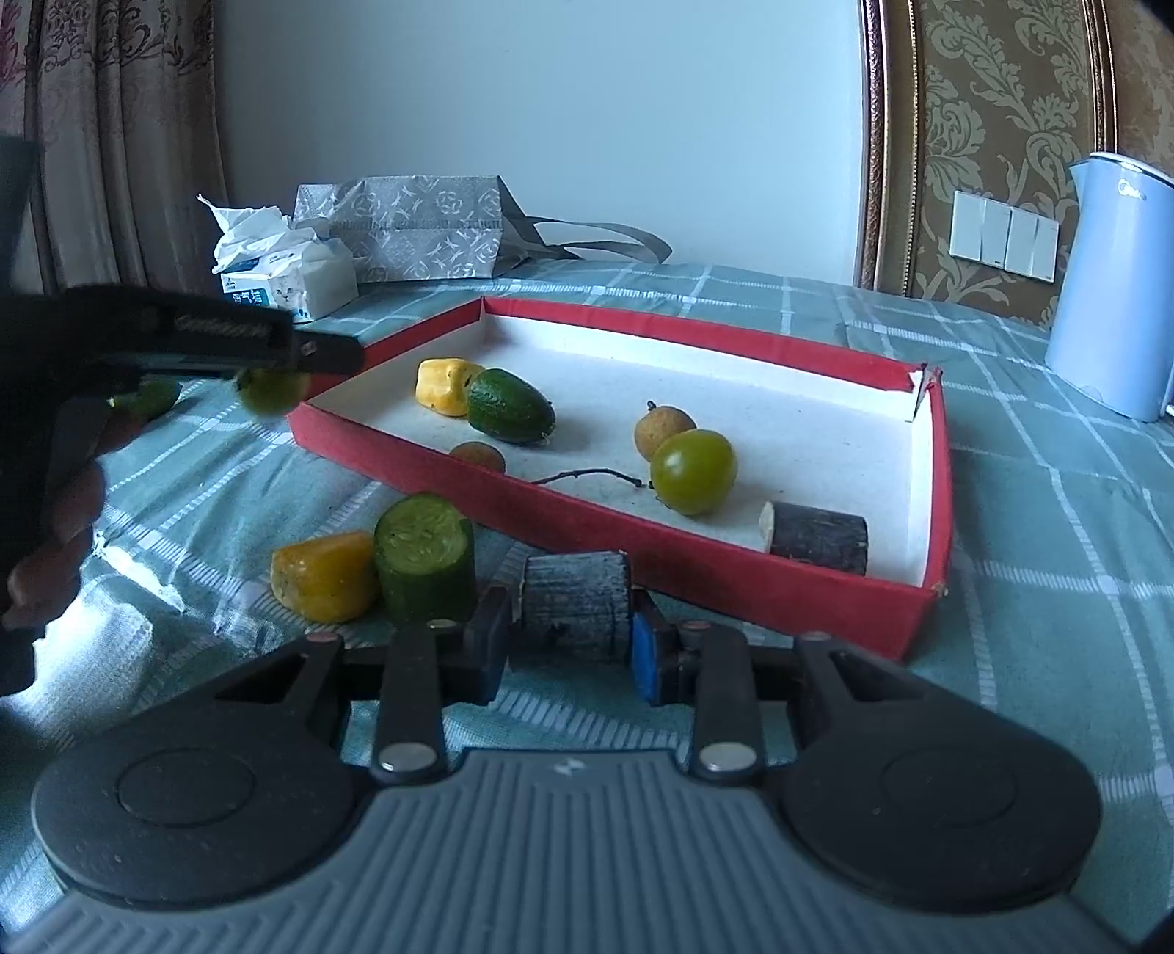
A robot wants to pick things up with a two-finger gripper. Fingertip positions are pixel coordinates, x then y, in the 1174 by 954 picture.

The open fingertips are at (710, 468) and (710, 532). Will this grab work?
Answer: Yes

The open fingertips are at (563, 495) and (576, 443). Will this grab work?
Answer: No

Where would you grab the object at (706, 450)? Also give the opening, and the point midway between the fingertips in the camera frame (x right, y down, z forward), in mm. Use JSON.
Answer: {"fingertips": [[634, 470], [748, 524]], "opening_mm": 57, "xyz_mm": [50, 12, 219]}

